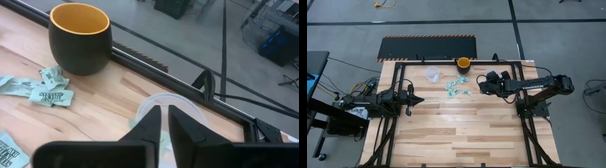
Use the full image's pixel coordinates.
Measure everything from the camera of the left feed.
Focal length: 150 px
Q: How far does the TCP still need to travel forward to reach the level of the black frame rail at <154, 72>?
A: 23.7cm.
